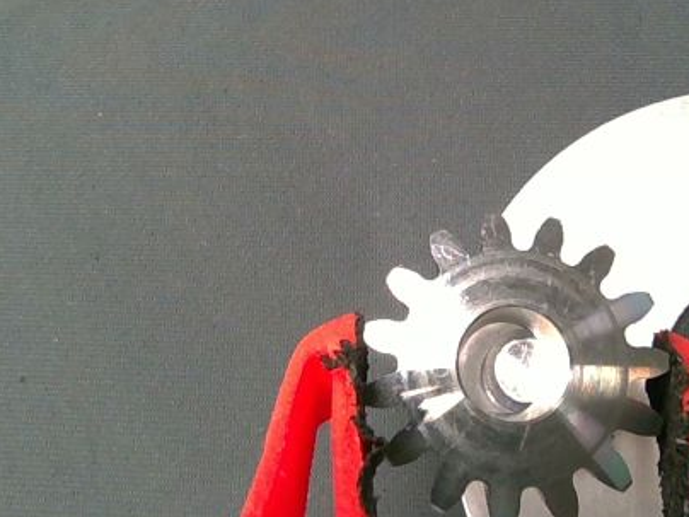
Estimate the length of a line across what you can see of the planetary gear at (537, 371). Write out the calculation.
Real size ≈ 3.8 cm
Opposite edges: (383, 375), (665, 368)
Size in the image = sqrt((665 - 383)^2 + (375 - 368)^2) = 282 px
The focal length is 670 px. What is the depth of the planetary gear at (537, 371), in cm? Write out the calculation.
Depth = focal length * real size / size in the image = 670 * 3.8 / 282 = 9.0 cm
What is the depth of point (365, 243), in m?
0.152
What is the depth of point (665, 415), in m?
0.087
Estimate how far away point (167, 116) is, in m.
0.165
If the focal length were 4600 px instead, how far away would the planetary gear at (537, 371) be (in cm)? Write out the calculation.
Depth = focal length * real size / size in the image = 4600 * 3.8 / 282 = 62.0 cm
